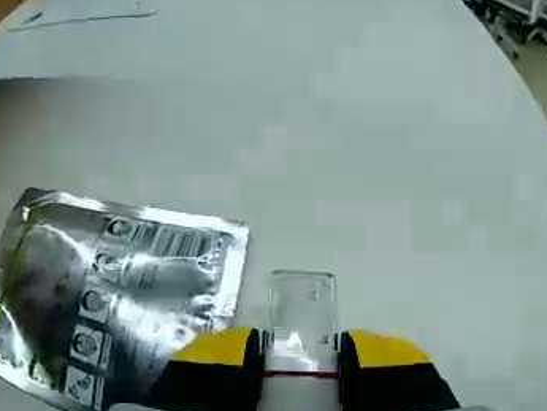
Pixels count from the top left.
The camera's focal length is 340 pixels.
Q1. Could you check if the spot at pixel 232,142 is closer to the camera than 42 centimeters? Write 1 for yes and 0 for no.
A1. 1

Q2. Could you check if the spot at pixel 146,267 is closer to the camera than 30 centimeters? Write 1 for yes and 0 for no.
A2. 1

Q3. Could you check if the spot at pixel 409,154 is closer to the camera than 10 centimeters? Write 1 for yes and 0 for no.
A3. 0

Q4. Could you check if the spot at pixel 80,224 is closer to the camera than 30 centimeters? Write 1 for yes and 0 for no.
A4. 1

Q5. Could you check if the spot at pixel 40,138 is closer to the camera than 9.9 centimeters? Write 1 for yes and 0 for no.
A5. 0

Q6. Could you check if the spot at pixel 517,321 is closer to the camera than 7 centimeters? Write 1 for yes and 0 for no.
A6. 0

